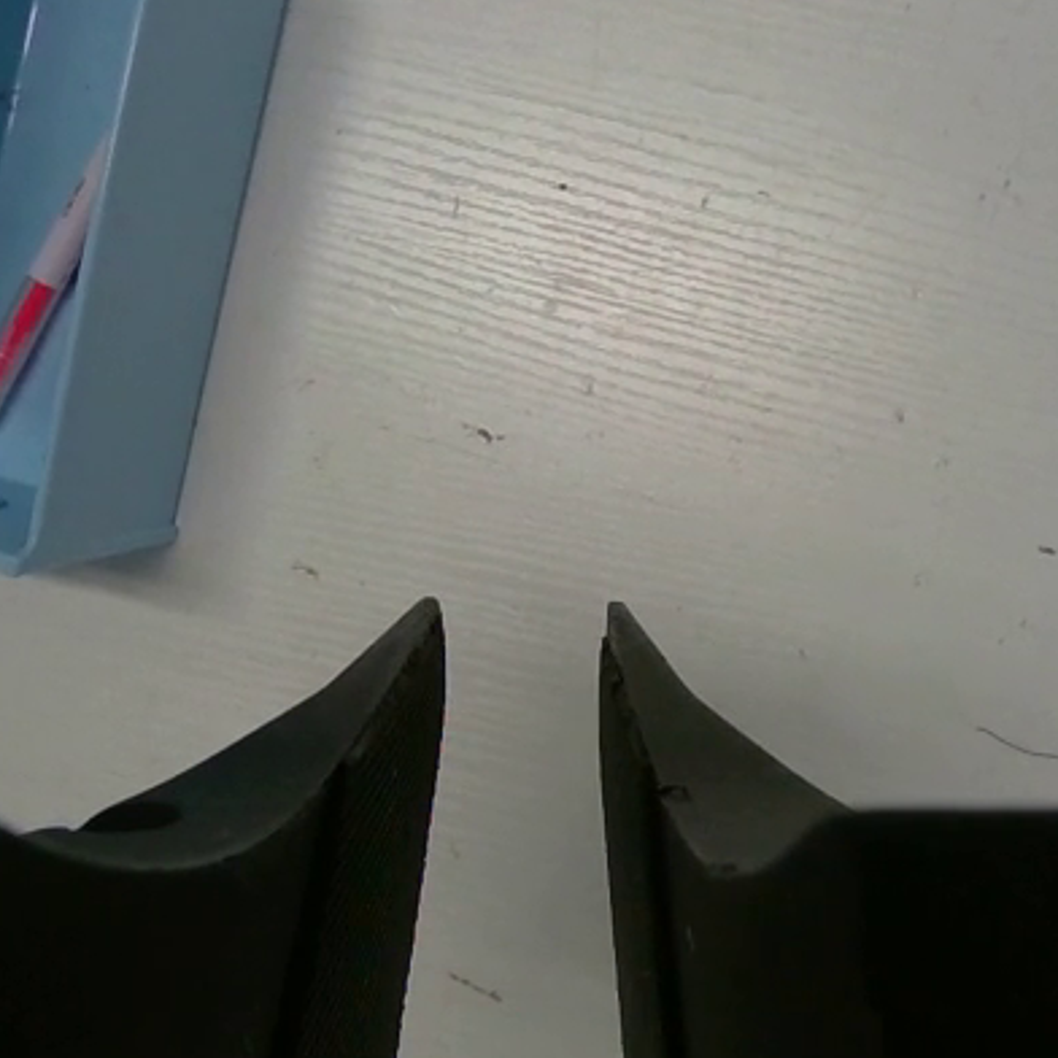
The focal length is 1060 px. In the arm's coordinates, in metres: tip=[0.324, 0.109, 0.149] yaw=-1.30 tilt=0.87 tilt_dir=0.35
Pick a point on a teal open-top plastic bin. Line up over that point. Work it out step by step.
Teal open-top plastic bin: pixel (20, 6)
Going straight down, the gripper lands at: (589, 561)
Error right in the picture: about -0.154 m
Error up in the picture: about 0.149 m
Picture right, in the arm's axes = (cos(yaw), sin(yaw)) = (cos(-1.30), sin(-1.30)) = (0.267, -0.964)
Picture up, in the arm's axes = (-sin(yaw), cos(yaw)) = (0.964, 0.267)
Move = error right * picture right + error up * picture up = -0.154 * (0.267, -0.964) + 0.149 * (0.964, 0.267) = (0.103, 0.188) m
Target = tip + move = (0.324, 0.109) + (0.103, 0.188) = (0.427, 0.297) m
Distance to move = sqrt(0.103^2 + 0.188^2) = 0.214 m
Already lined up (within 0.02 m)? 0.214 >= 0.02, so no
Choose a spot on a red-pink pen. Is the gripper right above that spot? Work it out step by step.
Red-pink pen: pixel (44, 284)
Going straight down, the gripper lands at: (589, 561)
Error right in the picture: about -0.149 m
Error up in the picture: about 0.074 m
Picture right, in the arm's axes = (cos(yaw), sin(yaw)) = (cos(-1.30), sin(-1.30)) = (0.267, -0.964)
Picture up, in the arm's axes = (-sin(yaw), cos(yaw)) = (0.964, 0.267)
Move = error right * picture right + error up * picture up = -0.149 * (0.267, -0.964) + 0.074 * (0.964, 0.267) = (0.032, 0.163) m
Target = tip + move = (0.324, 0.109) + (0.032, 0.163) = (0.356, 0.272) m
Distance to move = sqrt(0.032^2 + 0.163^2) = 0.166 m
Lined up (within 0.02 m)? 0.166 >= 0.02, so no
